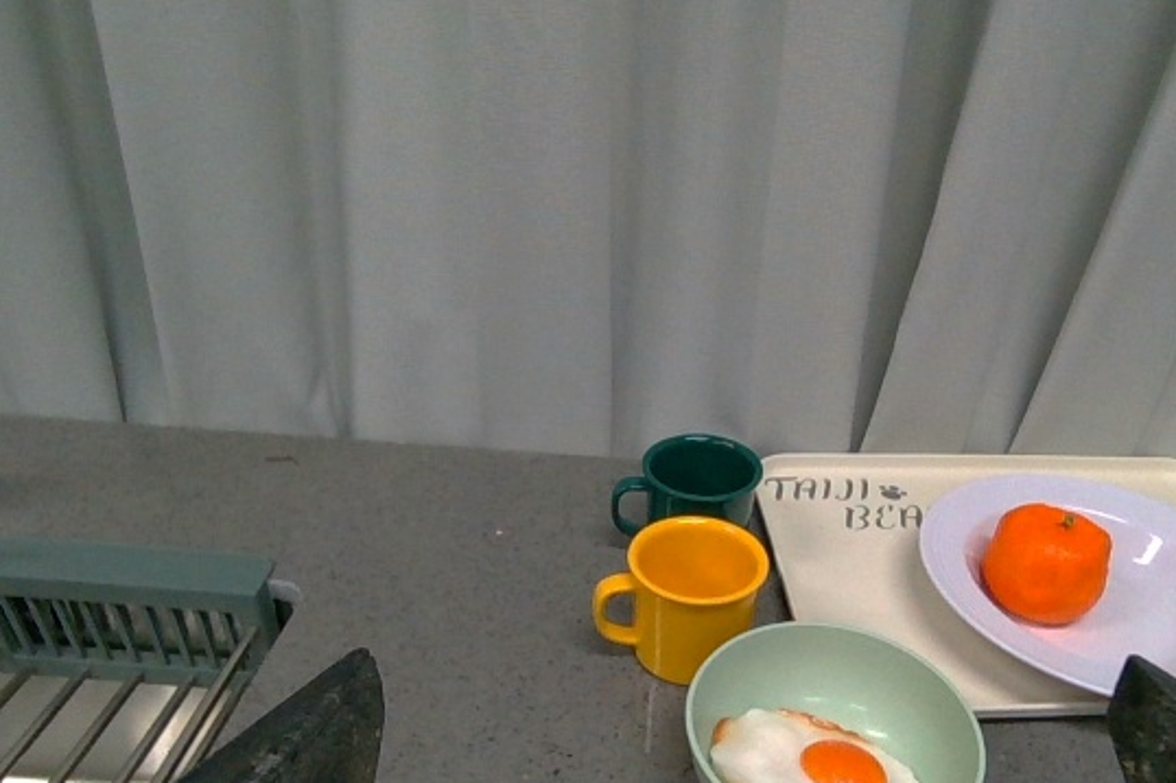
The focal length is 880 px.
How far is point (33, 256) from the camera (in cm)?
62.7
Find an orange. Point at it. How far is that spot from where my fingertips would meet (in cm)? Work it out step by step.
Where the fingertips would meet: pixel (746, 681), depth ~ 10.2 cm
Orange: pixel (1045, 558), depth ~ 51.7 cm
Ahead = object depth - fingertip depth = 51.7 - 10.2 = 41.5 cm
Right of the fingertips ~ 22.0 cm
Down from the fingertips ~ 0.3 cm
Total distance = sqrt(ahead**2 + right**2 + down**2) = sqrt(41.5**2 + 22.0**2 + 0.3**2) = 47.0 cm
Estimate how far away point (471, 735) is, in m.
0.454
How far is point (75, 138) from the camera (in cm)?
60.1
